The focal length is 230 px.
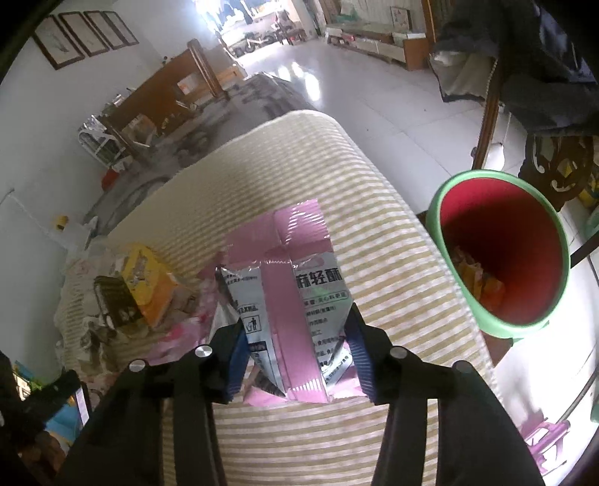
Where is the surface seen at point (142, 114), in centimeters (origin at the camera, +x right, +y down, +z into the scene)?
(-51.8, -45.1, 51.7)

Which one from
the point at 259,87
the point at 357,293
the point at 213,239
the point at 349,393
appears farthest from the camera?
the point at 259,87

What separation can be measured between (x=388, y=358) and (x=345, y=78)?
8.148ft

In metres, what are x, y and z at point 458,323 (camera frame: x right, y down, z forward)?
(0.116, 0.053, 0.133)

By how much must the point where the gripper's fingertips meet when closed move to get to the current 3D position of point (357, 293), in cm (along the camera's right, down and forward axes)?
(4.3, -0.4, 4.2)

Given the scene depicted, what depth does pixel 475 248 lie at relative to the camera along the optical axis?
37.0cm

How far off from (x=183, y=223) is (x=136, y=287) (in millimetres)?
110

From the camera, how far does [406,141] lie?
3.849ft

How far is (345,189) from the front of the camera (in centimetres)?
21.7

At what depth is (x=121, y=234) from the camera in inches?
14.46

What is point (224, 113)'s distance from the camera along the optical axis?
427 millimetres

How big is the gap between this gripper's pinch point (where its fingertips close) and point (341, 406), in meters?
0.08

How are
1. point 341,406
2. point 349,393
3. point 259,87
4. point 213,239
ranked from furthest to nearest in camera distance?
point 259,87 > point 213,239 > point 341,406 > point 349,393

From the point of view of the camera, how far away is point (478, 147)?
37.1 cm

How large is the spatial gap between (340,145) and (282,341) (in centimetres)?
23.5

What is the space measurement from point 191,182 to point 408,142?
1.30m

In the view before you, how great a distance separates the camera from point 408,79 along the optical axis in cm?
148.7

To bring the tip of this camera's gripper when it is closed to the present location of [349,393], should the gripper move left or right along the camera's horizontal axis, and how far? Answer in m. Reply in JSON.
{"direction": "right", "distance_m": 0.023}

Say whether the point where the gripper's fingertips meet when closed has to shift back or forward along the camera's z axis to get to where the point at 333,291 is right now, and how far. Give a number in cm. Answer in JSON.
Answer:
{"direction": "back", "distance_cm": 2.3}

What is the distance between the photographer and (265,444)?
13.7cm

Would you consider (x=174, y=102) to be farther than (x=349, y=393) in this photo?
Yes

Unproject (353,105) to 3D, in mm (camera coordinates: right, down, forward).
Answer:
(414, -1142, 1506)

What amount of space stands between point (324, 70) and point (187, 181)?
8.663ft

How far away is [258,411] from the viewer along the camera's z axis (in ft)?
0.51

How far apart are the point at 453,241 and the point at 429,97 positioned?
1.68 metres

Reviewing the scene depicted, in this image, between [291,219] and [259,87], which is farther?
[259,87]

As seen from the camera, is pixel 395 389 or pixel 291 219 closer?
pixel 395 389
